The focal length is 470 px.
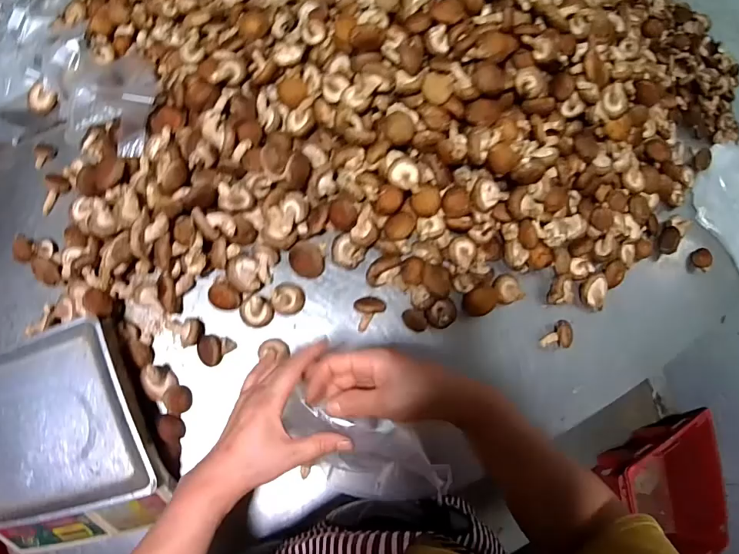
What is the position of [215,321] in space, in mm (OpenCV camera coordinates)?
(-225, 69, 671)

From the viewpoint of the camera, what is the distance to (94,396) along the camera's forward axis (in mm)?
523

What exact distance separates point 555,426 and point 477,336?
201 mm

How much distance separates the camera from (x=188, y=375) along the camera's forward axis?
645 mm

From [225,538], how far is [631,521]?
1.730ft

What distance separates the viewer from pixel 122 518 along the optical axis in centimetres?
52.7

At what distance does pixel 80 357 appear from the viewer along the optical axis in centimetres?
53.0

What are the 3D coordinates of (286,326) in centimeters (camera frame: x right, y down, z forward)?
(-12.0, 7.4, 68.1)

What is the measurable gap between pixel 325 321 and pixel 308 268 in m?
0.083

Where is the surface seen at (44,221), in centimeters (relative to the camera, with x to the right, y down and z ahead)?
(-54.5, -8.2, 65.7)

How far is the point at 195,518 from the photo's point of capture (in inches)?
13.61

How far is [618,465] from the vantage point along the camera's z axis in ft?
4.325

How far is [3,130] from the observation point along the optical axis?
670 mm

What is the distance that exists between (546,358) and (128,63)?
88.5 centimetres

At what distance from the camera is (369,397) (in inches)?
15.97

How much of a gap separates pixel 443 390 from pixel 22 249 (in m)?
0.676

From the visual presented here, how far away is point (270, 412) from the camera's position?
38.8 centimetres

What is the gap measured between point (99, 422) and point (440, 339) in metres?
0.505
